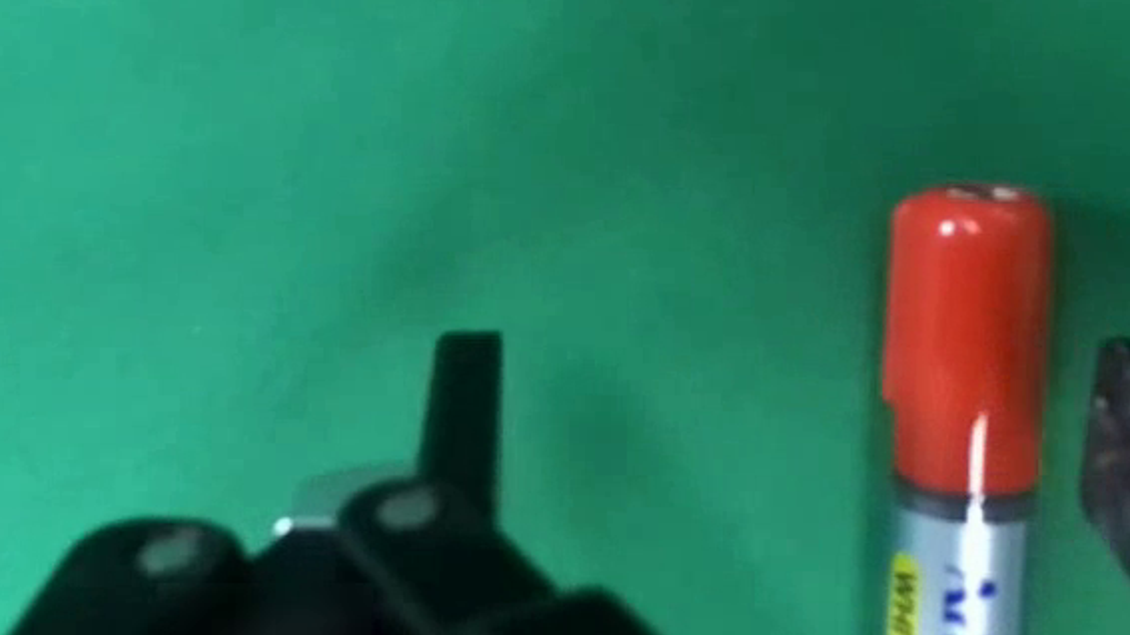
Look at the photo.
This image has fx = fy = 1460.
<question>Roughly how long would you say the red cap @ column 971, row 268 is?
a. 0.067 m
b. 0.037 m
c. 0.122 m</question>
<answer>b. 0.037 m</answer>
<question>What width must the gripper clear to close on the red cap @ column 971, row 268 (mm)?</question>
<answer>19 mm</answer>
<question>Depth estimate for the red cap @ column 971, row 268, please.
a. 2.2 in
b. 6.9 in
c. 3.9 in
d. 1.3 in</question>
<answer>b. 6.9 in</answer>
